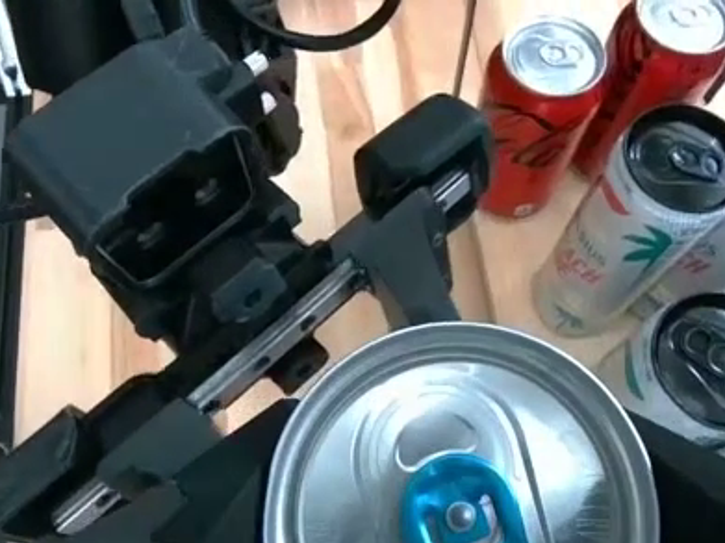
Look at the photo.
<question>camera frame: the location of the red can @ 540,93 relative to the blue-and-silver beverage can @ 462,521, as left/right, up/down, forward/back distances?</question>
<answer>right: 6.4 cm / up: 14.4 cm / forward: 22.7 cm</answer>
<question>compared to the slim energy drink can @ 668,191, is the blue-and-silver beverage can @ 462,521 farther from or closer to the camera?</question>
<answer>closer</answer>
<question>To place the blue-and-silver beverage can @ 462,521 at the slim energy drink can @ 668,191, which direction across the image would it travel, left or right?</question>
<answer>right</answer>
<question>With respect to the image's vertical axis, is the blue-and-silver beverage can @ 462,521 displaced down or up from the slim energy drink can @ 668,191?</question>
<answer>down</answer>
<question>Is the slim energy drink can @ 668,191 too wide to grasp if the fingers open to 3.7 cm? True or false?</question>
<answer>true</answer>
